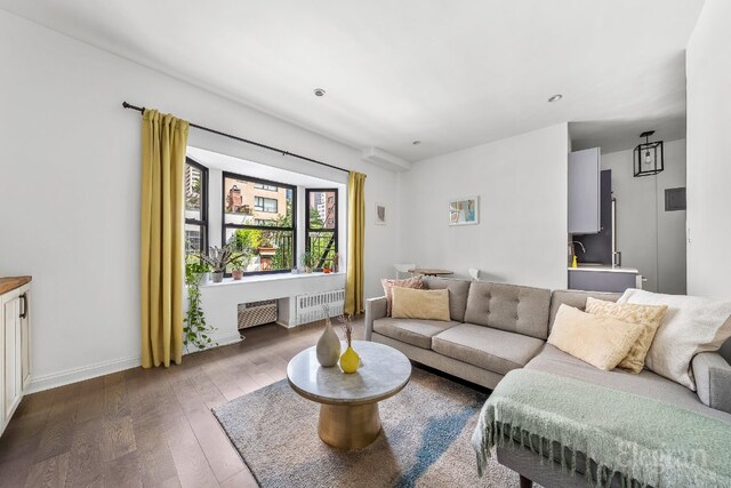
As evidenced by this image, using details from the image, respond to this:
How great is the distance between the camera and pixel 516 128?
3674 millimetres

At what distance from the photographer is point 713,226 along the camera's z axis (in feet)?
5.56

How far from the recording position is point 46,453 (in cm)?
144

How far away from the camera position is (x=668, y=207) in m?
3.95

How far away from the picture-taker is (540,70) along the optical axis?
248 cm

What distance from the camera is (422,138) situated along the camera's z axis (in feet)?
13.4

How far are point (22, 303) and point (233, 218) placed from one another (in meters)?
2.10

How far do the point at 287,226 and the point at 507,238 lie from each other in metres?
3.32

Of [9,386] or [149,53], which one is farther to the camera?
[149,53]

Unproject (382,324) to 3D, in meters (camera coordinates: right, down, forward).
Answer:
(0.16, 0.76, 2.60)

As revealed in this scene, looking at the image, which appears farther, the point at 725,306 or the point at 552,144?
the point at 552,144

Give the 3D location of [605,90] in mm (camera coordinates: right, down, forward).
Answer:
(2450, -1560, 2775)

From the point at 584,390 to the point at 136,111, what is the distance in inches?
146

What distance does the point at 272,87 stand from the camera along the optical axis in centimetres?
278

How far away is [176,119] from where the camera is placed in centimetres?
254

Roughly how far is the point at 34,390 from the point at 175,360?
84 centimetres

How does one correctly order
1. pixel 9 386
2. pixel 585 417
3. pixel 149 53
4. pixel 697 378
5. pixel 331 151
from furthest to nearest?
1. pixel 331 151
2. pixel 149 53
3. pixel 9 386
4. pixel 697 378
5. pixel 585 417

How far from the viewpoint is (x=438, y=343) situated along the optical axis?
218cm

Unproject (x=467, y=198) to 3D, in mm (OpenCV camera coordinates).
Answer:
(1647, -736, 4387)

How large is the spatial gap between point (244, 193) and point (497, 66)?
3325 mm

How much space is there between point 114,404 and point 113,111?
2.31 meters

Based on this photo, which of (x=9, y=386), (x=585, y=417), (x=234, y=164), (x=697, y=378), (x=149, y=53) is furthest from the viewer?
(x=234, y=164)

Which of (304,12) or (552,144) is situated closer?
(304,12)
